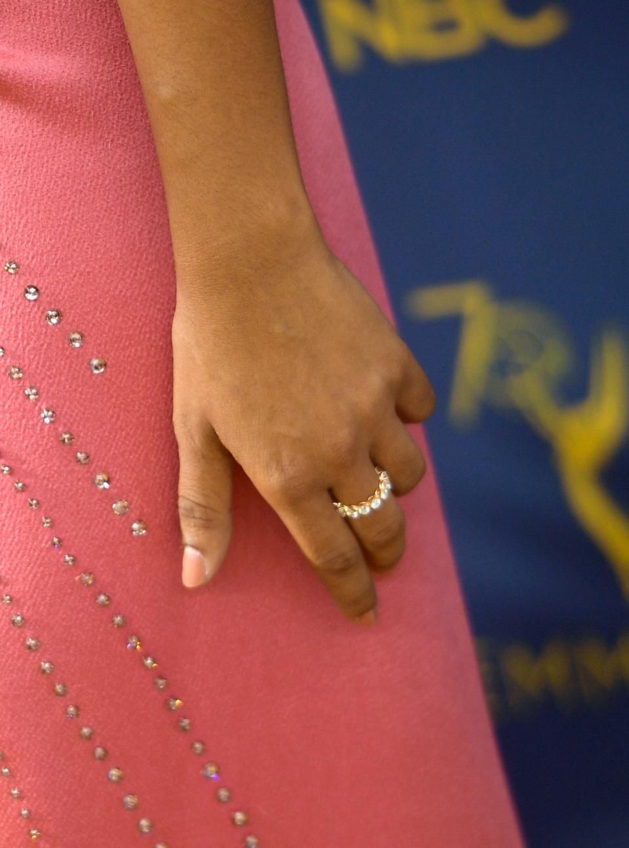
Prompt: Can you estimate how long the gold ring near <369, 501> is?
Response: 1.9 cm.

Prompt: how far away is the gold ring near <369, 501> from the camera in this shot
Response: 48.1 cm.

